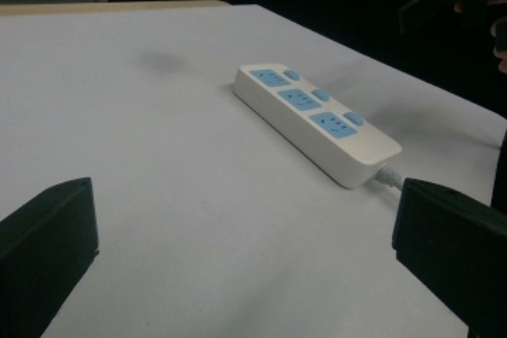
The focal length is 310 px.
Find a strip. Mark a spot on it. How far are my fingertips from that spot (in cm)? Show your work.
Where the fingertips would meet: at (242, 188), depth: about 11.4 cm
Strip: at (314, 120), depth: about 27.0 cm
Forward = object depth - fingertip depth = 27.0 - 11.4 = 15.6 cm
Right of the fingertips: about 7.7 cm
Down from the fingertips: about -4.9 cm
Straight-line distance = sqrt(forward^2 + right^2 + down^2) = sqrt(15.6^2 + 7.7^2 + (-4.9)^2) = 18.1 cm
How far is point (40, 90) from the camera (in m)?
0.264
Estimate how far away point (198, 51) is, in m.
0.397
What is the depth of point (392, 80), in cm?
48.7
